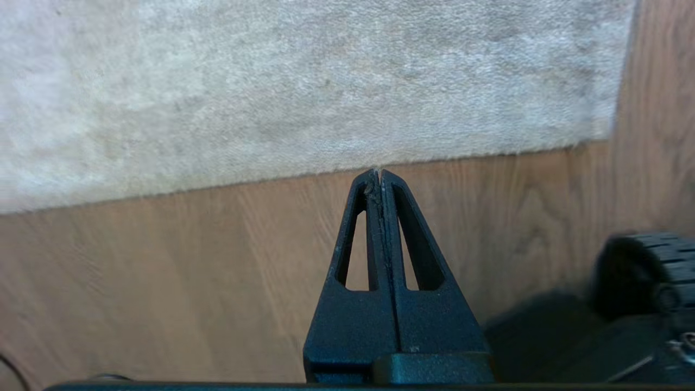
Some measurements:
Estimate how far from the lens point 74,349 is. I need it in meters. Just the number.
0.663

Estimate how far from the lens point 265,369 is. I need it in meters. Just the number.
0.647

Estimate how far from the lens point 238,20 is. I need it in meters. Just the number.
0.399

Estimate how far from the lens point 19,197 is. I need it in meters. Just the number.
0.516

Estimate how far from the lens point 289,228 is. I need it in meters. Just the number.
0.521

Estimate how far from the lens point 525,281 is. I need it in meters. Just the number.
0.538

